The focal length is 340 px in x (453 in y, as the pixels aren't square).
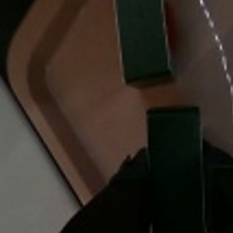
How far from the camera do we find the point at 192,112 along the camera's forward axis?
112 mm

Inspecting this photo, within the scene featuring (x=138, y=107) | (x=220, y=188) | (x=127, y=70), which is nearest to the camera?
(x=220, y=188)

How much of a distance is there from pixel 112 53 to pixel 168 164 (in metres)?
0.084

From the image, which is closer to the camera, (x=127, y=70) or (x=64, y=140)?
(x=127, y=70)

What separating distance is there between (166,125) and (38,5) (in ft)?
0.349

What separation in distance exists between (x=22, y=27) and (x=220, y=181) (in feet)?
0.430

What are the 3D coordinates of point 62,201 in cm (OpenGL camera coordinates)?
(-3.0, -3.5, -19.2)

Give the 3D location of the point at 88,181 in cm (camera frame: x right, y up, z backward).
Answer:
(-1.5, -2.6, -18.2)

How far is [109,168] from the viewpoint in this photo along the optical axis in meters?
0.186

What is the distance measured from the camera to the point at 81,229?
8.7 centimetres

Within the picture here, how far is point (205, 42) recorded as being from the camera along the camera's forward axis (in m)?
0.173

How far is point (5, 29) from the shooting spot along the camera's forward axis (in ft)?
0.657

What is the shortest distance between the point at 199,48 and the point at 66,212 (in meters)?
0.098

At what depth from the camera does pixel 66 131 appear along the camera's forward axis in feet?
0.618

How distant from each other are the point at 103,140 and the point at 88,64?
1.26 inches

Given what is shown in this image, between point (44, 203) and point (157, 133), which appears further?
point (44, 203)

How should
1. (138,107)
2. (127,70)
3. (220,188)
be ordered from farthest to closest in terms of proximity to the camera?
(138,107), (127,70), (220,188)

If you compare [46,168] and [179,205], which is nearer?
[179,205]

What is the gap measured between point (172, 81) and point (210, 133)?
0.028 meters

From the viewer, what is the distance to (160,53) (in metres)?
0.143

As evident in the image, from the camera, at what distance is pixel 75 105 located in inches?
7.48

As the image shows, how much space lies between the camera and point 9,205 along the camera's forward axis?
200mm

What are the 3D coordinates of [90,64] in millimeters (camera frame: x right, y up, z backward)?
(-14, 21, -188)
